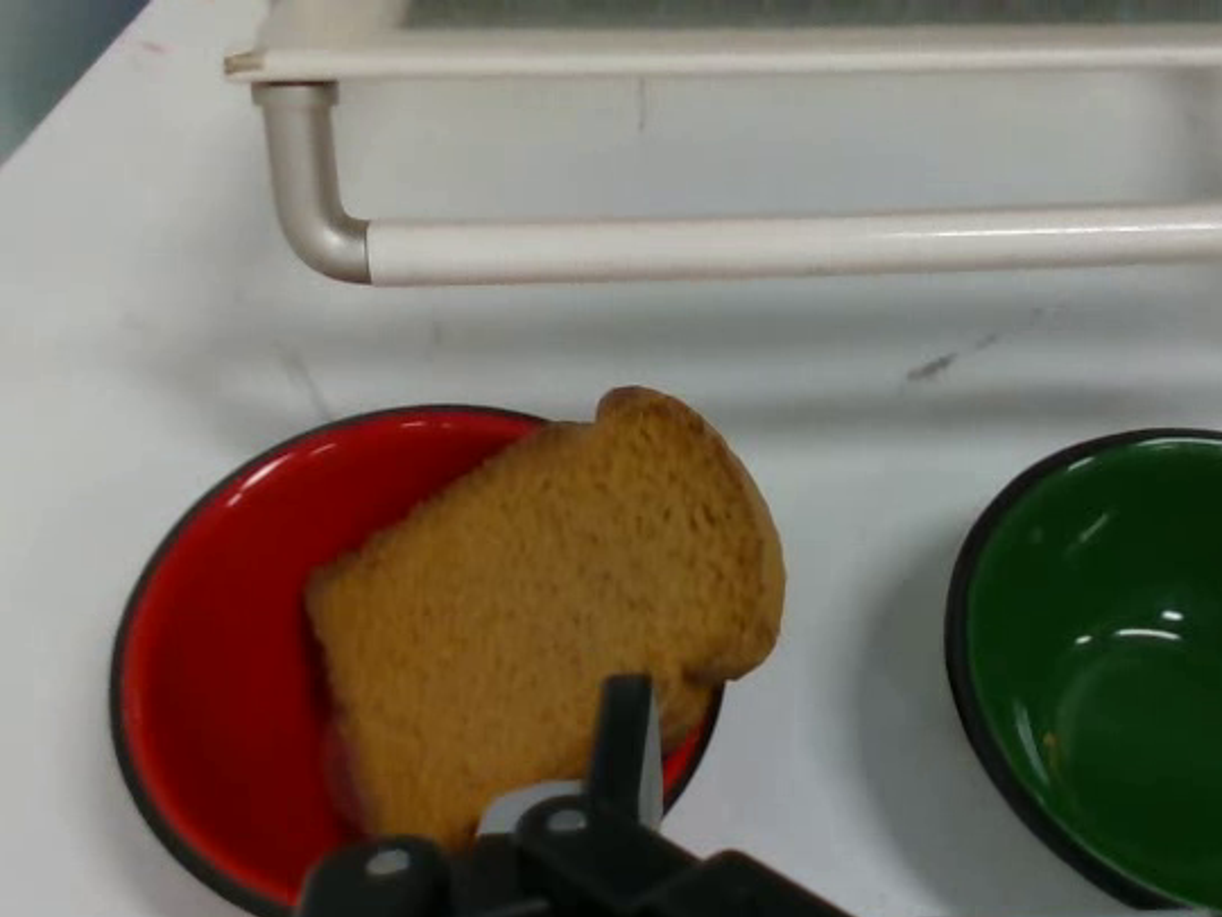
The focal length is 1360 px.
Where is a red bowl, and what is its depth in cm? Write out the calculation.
Pixel: (211, 655)
Endpoints: (176, 858), (381, 412)
Size in pixels = √((381 - 176)² + (858 - 412)²) = 491 px
True size ≈ 13.4 cm
Distance = focal length × true size / size in pixels = 1360 × 13.4 / 491 = 37.1 cm
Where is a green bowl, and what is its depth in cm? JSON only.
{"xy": [1175, 655], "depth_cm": 43.9}
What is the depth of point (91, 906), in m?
0.384
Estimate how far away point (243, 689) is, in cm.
38.3
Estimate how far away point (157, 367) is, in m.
0.481
